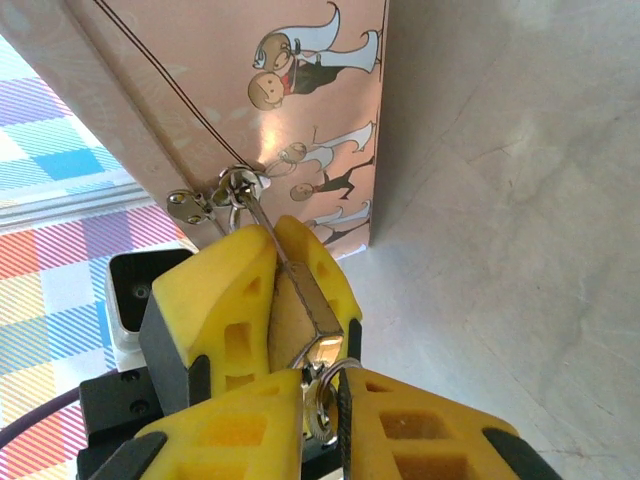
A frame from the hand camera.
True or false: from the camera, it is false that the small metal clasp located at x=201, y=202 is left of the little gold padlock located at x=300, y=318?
false
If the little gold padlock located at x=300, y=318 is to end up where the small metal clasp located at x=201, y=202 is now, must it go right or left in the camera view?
left
